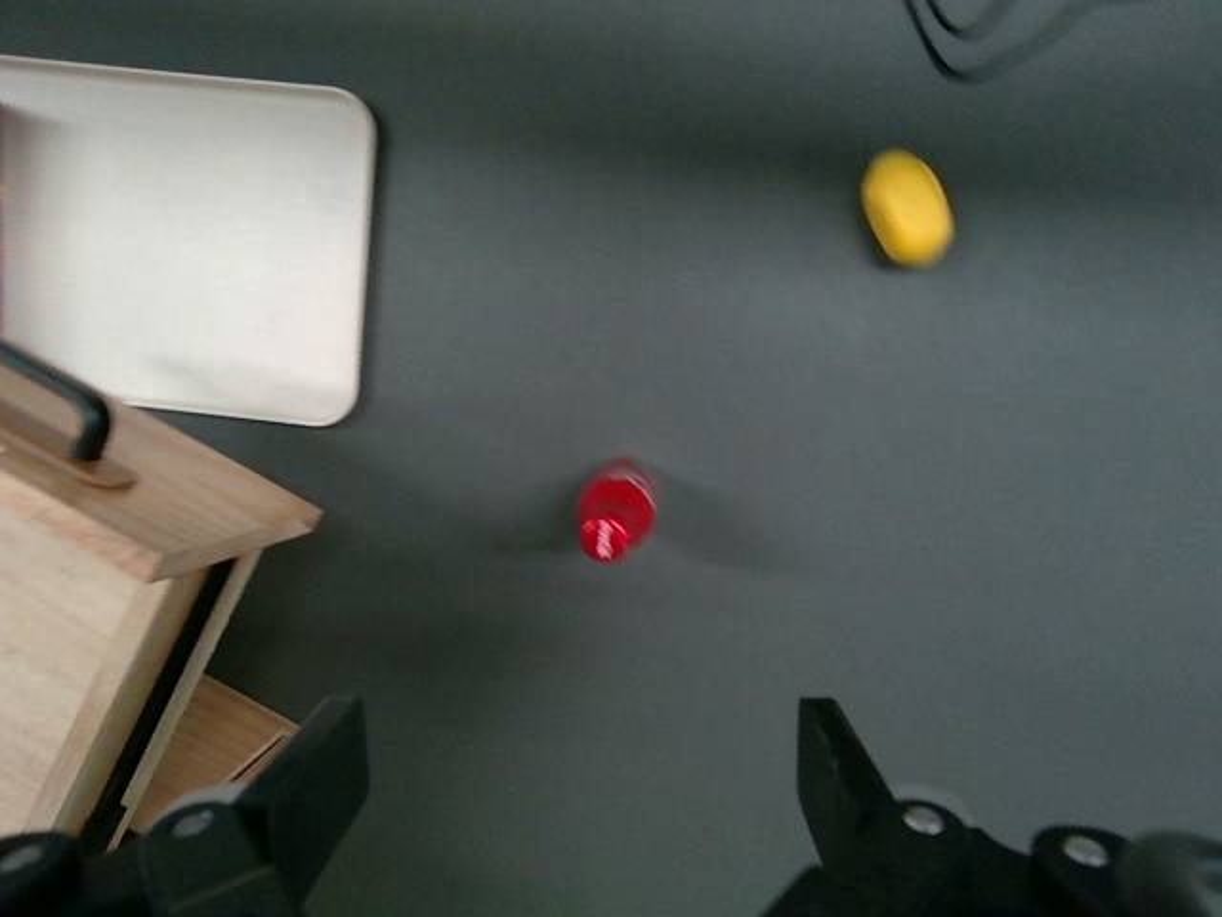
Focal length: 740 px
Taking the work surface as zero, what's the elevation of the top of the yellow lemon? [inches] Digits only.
2.1

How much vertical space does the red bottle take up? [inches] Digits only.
7.4

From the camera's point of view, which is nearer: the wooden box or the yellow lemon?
wooden box

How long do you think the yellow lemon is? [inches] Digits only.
3.4

